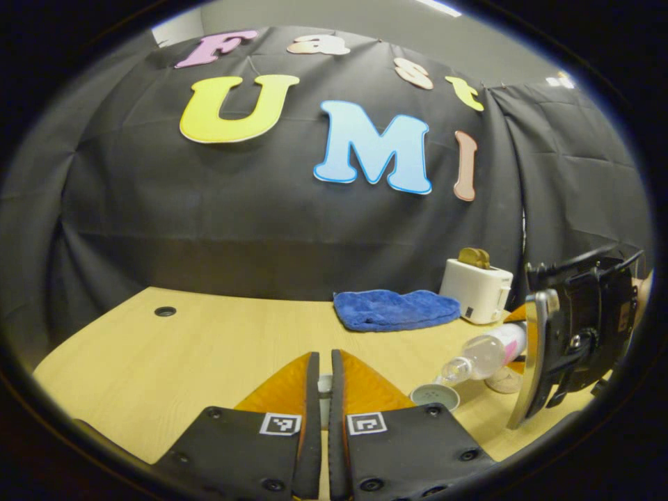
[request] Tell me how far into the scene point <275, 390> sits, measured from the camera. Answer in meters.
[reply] About 0.083 m from the camera.
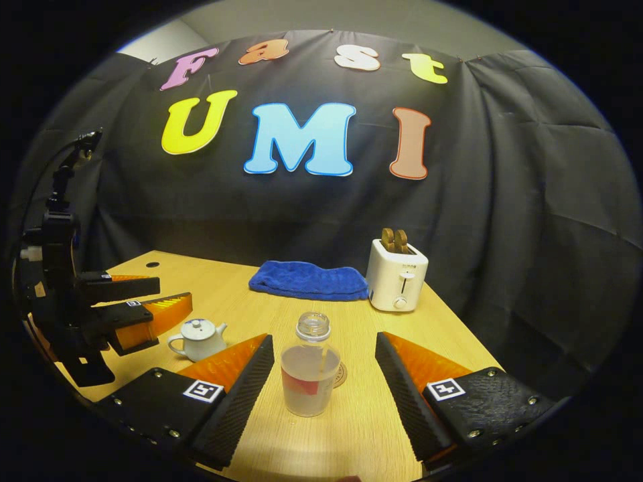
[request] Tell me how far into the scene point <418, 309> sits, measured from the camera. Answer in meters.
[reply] About 0.480 m from the camera.
